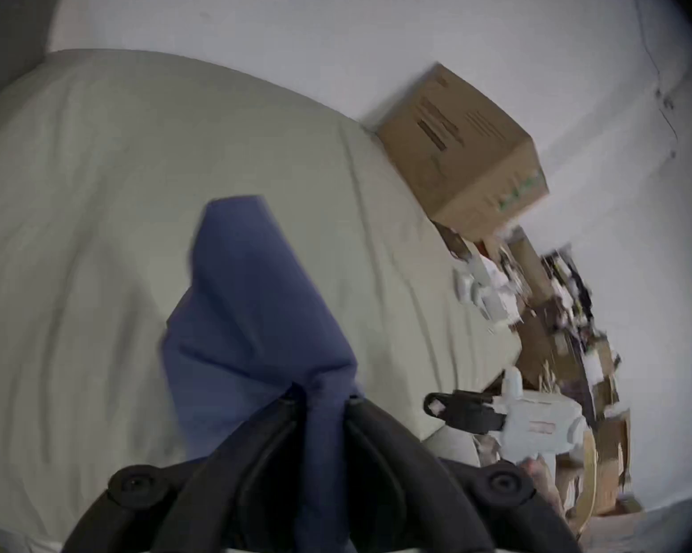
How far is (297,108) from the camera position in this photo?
73.2cm

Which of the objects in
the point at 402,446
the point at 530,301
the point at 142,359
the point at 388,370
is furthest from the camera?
the point at 530,301

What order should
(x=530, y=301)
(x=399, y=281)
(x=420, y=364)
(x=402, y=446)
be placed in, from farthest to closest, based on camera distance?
(x=530, y=301) → (x=399, y=281) → (x=420, y=364) → (x=402, y=446)

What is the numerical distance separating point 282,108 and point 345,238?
1.718 feet

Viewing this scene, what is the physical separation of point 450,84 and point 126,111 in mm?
1127

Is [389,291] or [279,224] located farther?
[389,291]

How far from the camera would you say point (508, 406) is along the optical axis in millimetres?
250

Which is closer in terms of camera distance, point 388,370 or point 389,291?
point 388,370

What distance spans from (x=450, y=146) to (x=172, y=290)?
0.99 metres

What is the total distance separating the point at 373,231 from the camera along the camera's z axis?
57.7cm

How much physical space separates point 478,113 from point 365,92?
1.617 feet

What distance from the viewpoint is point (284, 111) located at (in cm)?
65.8

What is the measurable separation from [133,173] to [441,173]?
0.94m

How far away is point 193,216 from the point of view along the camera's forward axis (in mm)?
305

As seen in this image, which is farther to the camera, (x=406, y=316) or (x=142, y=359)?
(x=406, y=316)

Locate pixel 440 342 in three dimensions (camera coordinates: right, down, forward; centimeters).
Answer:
(21.2, 14.5, 52.9)

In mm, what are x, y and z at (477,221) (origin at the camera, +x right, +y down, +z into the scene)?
(588, -241, 1020)

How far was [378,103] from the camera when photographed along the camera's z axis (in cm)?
100.1

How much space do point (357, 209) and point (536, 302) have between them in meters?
1.60

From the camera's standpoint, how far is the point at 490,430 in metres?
0.25

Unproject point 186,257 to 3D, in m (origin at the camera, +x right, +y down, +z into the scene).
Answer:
(-0.199, -0.025, 0.273)

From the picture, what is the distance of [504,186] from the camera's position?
81.6 cm

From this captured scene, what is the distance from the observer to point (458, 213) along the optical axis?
3.027ft
